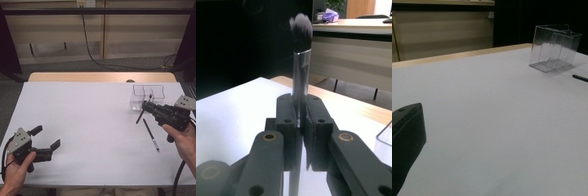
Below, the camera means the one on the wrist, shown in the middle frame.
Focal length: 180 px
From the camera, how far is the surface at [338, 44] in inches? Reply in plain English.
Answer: I'd estimate 63.8 inches.
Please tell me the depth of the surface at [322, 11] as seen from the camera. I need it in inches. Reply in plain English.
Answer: The surface at [322, 11] sits about 80.3 inches away.
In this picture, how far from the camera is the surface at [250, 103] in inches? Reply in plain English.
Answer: 20.6 inches.
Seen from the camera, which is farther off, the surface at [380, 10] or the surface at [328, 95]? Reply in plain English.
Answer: The surface at [380, 10] is farther.
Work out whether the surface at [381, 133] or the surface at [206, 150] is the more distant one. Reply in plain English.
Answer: The surface at [206, 150] is more distant.
